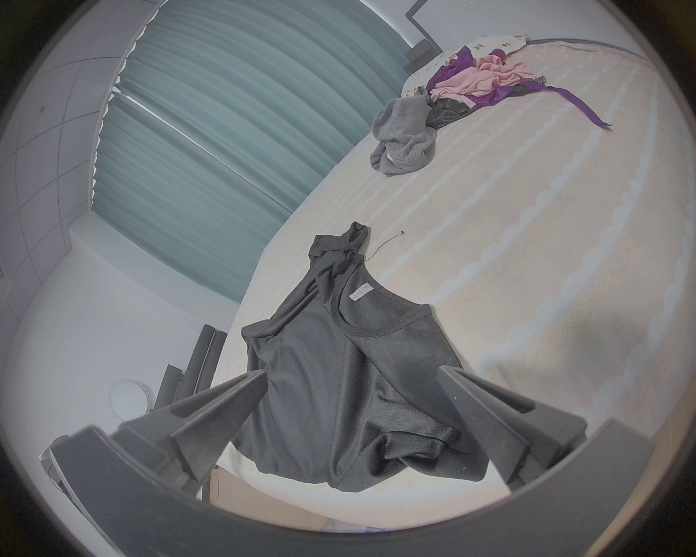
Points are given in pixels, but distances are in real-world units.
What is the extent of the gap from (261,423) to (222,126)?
187.6 cm

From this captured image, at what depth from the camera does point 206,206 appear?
1488mm

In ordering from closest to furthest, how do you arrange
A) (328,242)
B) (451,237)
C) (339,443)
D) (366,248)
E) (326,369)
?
(339,443) < (451,237) < (326,369) < (366,248) < (328,242)

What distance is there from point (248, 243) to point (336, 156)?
123.4 cm

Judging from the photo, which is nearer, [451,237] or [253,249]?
[451,237]

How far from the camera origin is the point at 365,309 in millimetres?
230

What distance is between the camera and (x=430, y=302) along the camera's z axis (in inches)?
7.16

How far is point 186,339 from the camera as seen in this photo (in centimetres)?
185.4

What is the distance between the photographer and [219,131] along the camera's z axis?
3.542 ft

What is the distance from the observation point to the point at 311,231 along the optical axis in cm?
63.0

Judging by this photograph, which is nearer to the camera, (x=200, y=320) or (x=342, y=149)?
(x=342, y=149)

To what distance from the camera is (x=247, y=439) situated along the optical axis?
0.886 feet

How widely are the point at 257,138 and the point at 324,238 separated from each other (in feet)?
4.727

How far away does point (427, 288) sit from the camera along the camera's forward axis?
0.631 ft

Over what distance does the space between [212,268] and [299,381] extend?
2.378 m

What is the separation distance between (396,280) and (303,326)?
0.199 meters

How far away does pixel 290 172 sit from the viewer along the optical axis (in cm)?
140.9

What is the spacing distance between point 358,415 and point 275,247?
1.045 metres

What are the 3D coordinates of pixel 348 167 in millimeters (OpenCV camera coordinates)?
(7, -520, 800)

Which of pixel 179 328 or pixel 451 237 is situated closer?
pixel 451 237

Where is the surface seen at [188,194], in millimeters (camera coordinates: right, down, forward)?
(-1531, -809, 1378)

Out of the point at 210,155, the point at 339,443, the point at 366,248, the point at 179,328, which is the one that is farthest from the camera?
the point at 179,328

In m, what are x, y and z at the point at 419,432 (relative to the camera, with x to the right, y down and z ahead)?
(0.056, 0.118, 0.115)
